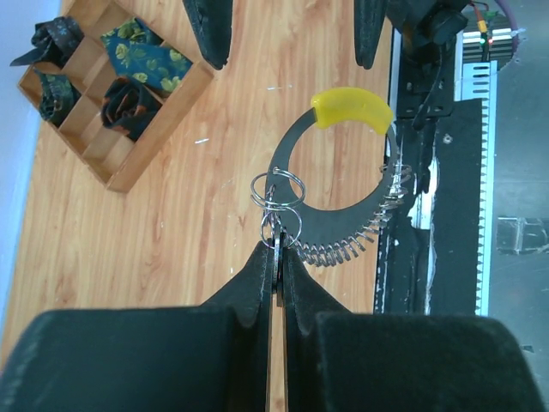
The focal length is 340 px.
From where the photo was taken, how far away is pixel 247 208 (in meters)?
0.518

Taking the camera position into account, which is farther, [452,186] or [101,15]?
[101,15]

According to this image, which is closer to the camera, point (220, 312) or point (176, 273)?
point (220, 312)

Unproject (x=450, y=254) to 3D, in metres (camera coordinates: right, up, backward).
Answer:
(0.213, -0.057, -0.415)

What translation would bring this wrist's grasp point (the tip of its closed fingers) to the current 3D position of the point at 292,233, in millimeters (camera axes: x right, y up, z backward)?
(6, 7, -5)

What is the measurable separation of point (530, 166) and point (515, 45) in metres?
0.158

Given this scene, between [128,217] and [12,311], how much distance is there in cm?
33.1

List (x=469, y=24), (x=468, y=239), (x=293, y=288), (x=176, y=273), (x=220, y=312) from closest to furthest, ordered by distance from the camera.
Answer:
1. (x=220, y=312)
2. (x=293, y=288)
3. (x=468, y=239)
4. (x=469, y=24)
5. (x=176, y=273)

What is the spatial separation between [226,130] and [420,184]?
31.1 centimetres

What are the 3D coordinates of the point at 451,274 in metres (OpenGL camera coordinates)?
(0.213, -0.081, -0.412)

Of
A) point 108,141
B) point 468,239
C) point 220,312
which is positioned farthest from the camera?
point 108,141

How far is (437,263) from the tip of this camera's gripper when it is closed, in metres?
0.338

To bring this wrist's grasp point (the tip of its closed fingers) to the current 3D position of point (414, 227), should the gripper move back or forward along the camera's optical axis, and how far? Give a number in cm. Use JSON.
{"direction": "forward", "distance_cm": 28.6}

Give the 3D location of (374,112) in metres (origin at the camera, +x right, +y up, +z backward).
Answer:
(0.055, 0.056, -0.195)

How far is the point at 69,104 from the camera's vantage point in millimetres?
608

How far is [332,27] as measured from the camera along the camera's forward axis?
0.511 metres

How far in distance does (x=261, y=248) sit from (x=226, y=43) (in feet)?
0.272

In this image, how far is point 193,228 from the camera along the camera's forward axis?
54.6 centimetres

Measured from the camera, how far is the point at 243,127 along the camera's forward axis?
1.771 ft

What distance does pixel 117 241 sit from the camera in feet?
1.953

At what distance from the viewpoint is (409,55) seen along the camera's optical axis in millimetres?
441

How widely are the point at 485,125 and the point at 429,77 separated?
9.5 cm

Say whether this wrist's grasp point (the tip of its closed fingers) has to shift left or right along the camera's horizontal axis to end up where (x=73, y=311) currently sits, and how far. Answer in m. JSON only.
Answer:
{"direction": "left", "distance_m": 0.021}

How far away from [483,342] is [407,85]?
48.8cm

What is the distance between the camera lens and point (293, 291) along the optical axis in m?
0.090

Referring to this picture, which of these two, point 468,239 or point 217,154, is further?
point 217,154

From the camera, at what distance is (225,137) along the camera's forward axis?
1.798 ft
